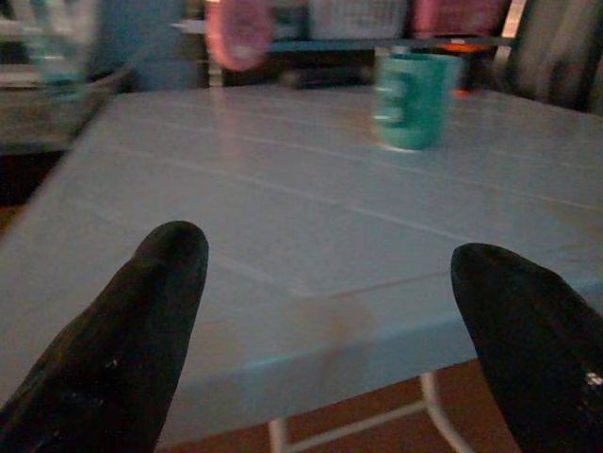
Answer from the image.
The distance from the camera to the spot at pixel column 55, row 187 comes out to 343mm.
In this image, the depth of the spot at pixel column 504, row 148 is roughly 416mm.
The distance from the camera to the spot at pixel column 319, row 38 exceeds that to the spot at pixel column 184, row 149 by 381mm.
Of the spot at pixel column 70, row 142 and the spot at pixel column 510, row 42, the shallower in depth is the spot at pixel column 70, row 142.
